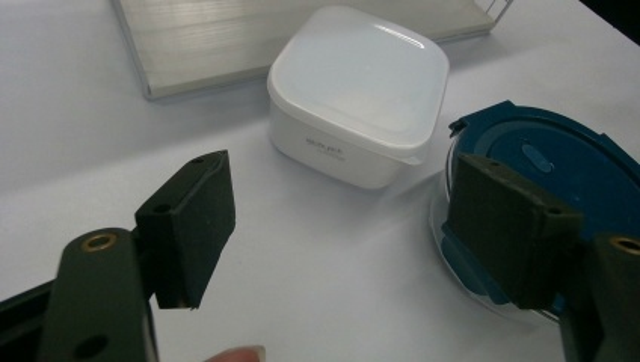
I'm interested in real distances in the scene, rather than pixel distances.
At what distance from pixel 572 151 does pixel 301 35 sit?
199 mm

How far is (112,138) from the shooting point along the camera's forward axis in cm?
23.0

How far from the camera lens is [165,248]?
2.91 inches

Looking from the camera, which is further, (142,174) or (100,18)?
(100,18)

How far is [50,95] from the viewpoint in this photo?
237mm

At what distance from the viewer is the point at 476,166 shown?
0.095 meters

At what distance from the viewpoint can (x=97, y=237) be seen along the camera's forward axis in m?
0.072

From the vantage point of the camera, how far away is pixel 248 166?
0.240m

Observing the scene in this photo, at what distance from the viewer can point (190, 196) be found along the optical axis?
0.080 meters

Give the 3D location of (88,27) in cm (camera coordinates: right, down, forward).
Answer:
(-19.6, -13.0, 27.5)

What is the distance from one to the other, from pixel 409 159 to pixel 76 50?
27.4 cm

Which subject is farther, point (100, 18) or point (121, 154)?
point (100, 18)

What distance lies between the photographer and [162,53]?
264 mm

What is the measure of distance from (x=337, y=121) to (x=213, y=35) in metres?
0.165

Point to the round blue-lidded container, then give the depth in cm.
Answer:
[559,162], 20.7 cm

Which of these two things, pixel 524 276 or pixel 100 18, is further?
pixel 100 18

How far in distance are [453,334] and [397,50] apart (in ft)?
0.657

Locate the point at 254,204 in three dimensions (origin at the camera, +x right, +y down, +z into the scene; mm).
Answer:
(-45, 16, 226)
